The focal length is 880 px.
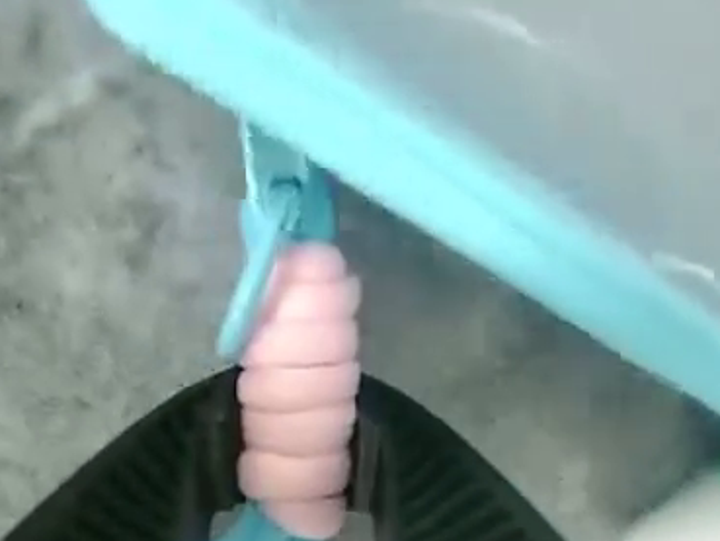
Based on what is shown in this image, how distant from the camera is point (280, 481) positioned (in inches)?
4.55

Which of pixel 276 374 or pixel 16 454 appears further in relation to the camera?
pixel 16 454

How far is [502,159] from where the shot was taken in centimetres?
12.4

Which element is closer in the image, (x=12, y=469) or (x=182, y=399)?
(x=182, y=399)

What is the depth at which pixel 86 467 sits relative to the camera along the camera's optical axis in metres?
0.104

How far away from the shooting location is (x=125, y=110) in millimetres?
121

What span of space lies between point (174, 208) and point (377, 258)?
0.101 ft

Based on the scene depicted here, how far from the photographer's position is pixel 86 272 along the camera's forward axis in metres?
0.132

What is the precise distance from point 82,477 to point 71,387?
0.138 ft

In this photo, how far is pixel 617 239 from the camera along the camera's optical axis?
0.130m

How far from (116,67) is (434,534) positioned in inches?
2.86

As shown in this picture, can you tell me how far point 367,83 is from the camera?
4.70 inches

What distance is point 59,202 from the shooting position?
0.416 ft

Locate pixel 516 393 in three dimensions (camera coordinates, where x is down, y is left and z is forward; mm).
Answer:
(20, -25, 142)

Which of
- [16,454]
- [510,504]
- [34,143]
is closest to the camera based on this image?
[510,504]

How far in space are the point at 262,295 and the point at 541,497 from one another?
6.7 cm

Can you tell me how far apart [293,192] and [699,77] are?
0.057 meters

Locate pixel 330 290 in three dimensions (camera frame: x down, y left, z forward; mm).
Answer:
(3, 4, 113)

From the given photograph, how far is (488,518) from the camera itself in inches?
3.95

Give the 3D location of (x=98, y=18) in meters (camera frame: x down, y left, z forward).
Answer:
(-0.033, 0.034, 0.115)

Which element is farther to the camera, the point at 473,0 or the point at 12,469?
the point at 12,469

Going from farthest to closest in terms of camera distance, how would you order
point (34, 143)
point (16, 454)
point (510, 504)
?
point (16, 454)
point (34, 143)
point (510, 504)
